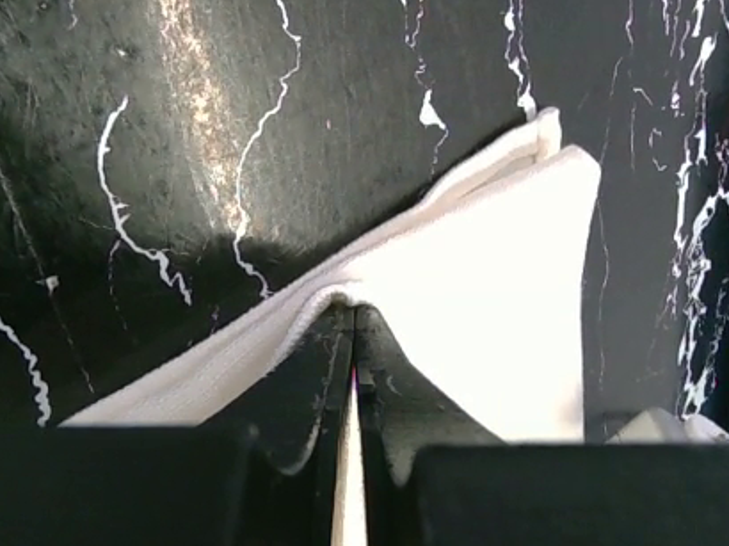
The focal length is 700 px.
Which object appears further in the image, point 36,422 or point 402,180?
point 402,180

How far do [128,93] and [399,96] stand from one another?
0.208 feet

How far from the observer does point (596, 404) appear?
11.07 inches

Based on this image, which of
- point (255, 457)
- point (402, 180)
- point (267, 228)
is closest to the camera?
point (255, 457)

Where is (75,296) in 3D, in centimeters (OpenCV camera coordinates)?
(-4.8, 0.4, 11.5)

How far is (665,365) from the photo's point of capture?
12.79 inches

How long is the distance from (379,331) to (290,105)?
47mm

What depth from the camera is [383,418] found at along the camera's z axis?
0.085 meters

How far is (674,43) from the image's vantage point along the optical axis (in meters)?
0.236

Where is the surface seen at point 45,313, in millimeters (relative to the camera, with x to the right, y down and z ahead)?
(-52, 7, 113)

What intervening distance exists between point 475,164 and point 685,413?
0.256m

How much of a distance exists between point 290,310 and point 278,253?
0.012 meters

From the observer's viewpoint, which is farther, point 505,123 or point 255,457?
point 505,123

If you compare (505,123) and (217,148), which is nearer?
(217,148)

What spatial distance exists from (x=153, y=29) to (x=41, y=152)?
26mm

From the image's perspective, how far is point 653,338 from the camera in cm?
30.4

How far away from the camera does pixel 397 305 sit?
166 mm

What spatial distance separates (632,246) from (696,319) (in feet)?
0.333

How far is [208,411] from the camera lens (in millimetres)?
132

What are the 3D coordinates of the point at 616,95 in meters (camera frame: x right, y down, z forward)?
(0.081, -0.057, 0.218)

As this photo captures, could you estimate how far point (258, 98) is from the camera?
12.8 cm

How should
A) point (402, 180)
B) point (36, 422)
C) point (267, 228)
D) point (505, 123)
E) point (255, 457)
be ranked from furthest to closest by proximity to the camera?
point (505, 123), point (402, 180), point (267, 228), point (36, 422), point (255, 457)

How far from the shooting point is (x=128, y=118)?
0.112m
